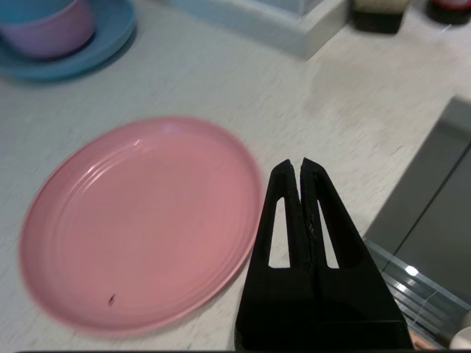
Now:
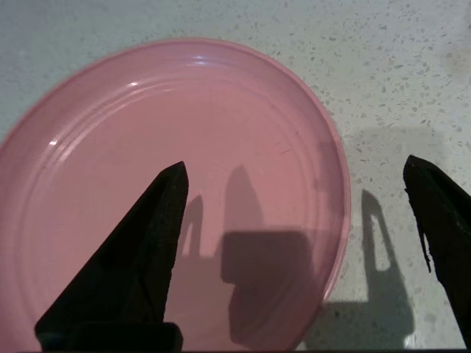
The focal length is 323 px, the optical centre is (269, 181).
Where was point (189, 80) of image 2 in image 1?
[154, 142]
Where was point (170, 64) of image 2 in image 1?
[140, 135]
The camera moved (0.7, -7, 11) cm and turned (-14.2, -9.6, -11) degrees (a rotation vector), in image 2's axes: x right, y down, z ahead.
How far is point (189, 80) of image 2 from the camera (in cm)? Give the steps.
Same point in image 1: (154, 142)
Lens distortion: small
Corrected for the turn = (154, 142) rotated by (14.2, 9.6, 11) degrees = (224, 43)
Parallax in y = 43 - 80 = -37 px
Pixels from centre = 43 - 181 = -138 px
Depth = (focal length * move down - pixels from centre * move ahead) / parallax = (323 * (-7) - (-138) * 11) / (-37) = (-2261 - (-1518)) / (-37) = -743 / (-37) = 20.1 cm
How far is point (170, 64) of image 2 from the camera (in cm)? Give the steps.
Same point in image 1: (140, 135)
Lens distortion: small
Corrected for the turn = (140, 135) rotated by (14.2, 9.6, 11) degrees = (211, 33)
Parallax in x = 211 - 170 = 41 px
Pixels from centre = 211 - 269 = -58 px
Depth = (focal length * move right - pixels from centre * move ahead) / parallax = (323 * 0.7 - (-58) * 11) / 41 = (226.1 - (-638)) / 41 = 864.1 / 41 = 21.1 cm
